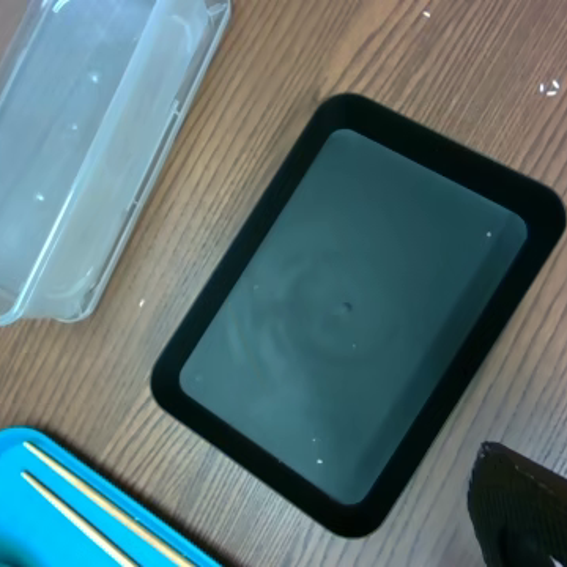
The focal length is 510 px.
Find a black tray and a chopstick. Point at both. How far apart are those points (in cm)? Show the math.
Black tray: pixel (325, 353), depth ≈ 38.6 cm
Chopstick: pixel (44, 457), depth ≈ 41.6 cm
Difference in the image plane ≈ 24.0 cm
Depth difference = 41.6 − 38.6 = 3.0 cm
Total distance = √(difference in the image plane² + depth difference²) = √(24.0² + 3.0²) = 24.2 cm
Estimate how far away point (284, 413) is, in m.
0.387
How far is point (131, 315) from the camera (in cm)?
42.5
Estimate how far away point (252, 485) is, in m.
0.385
